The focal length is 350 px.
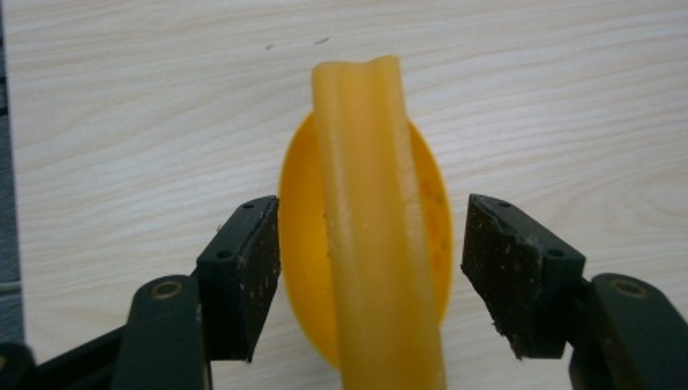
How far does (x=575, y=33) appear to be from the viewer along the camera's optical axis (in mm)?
235

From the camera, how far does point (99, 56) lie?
209 mm

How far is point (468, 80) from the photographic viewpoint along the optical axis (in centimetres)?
22.4

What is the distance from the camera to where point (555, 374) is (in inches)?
7.97

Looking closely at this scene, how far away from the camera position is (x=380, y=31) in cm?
22.4

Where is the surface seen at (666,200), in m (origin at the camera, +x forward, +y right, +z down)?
(0.223, 0.205, 0.003)

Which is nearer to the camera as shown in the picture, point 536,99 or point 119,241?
point 119,241

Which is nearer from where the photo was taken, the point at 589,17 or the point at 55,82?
the point at 55,82

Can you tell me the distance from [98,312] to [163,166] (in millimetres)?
86

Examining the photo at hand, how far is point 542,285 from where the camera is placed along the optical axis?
2.76 inches

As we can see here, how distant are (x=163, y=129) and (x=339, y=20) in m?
0.13

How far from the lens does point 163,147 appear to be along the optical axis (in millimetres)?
204

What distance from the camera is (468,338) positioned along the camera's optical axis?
0.20 meters

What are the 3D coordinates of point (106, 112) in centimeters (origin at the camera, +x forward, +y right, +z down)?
(20.4, -13.9, -4.8)

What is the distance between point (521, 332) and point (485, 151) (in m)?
0.16

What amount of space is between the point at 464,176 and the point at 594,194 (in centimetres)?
8.5

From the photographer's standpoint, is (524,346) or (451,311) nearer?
(524,346)

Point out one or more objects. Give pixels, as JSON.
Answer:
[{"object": "long grooved handle", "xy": [374, 236]}]
